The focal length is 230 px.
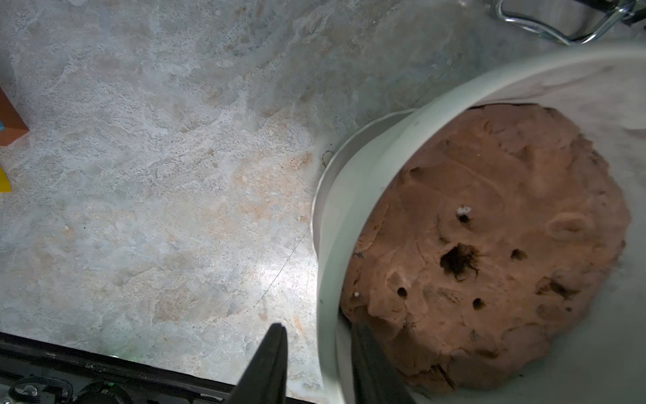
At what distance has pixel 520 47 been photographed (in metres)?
0.23

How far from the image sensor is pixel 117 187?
24.9 cm

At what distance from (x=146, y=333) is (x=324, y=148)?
0.30 meters

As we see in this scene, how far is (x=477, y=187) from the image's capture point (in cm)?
10.5

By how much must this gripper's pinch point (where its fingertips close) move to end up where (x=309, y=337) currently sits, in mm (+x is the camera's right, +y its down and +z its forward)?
(-12, 101, 182)

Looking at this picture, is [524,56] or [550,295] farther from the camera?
[524,56]

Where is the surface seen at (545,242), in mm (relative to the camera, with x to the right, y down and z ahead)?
(109, 17, 108)

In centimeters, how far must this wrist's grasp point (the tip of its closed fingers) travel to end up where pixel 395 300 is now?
4.2

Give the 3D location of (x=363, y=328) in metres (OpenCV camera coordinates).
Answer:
(0.017, 0.045, 0.087)

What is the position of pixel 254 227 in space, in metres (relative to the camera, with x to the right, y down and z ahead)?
(-0.074, 0.025, 0.257)

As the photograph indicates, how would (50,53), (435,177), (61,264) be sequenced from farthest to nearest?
(61,264)
(50,53)
(435,177)

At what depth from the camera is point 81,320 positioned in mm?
269

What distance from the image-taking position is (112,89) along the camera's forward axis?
235 mm

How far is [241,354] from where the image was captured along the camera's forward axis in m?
0.28

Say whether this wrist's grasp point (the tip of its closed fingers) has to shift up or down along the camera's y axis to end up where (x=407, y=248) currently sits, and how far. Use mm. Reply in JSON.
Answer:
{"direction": "up", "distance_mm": 30}

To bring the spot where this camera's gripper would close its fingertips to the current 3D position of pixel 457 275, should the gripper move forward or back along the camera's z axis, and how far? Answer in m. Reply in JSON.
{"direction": "forward", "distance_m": 0.019}

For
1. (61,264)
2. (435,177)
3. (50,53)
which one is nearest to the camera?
(435,177)

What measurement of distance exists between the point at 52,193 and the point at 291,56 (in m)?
0.30

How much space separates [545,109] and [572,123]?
0.052 feet

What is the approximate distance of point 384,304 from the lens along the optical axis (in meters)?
0.11

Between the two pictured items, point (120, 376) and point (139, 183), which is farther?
point (120, 376)

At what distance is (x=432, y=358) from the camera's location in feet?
0.38

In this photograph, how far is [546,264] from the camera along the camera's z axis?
110mm

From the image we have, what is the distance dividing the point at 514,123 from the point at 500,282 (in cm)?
7.1

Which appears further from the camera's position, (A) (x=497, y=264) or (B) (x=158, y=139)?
(B) (x=158, y=139)

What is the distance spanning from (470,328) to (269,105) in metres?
0.24

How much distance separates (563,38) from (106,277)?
1.806 ft
